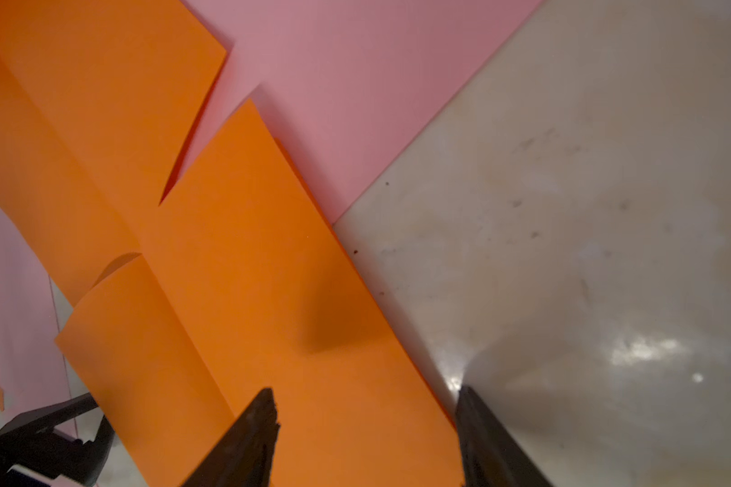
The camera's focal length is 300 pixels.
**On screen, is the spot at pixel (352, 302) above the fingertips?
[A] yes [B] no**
A

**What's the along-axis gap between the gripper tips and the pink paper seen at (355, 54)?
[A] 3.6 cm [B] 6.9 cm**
A

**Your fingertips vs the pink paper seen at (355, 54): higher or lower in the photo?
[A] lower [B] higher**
A

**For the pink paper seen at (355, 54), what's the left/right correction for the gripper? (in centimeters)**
left: 0.4 cm

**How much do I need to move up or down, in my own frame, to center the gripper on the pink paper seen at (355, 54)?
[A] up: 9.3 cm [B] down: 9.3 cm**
A

